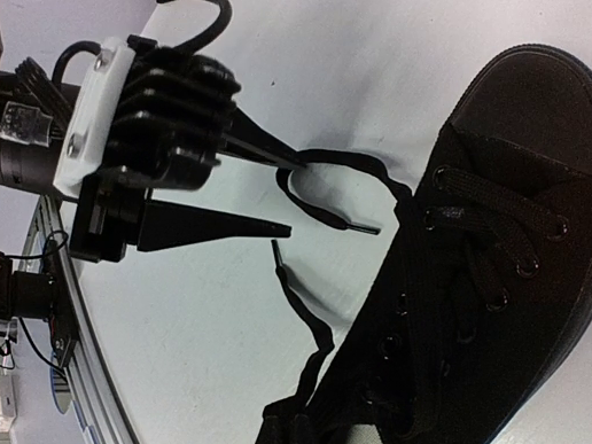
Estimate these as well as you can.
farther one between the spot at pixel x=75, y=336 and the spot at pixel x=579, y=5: The spot at pixel x=75, y=336.
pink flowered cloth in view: Nope.
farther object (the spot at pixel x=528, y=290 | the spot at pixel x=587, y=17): The spot at pixel x=587, y=17.
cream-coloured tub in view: Nope.
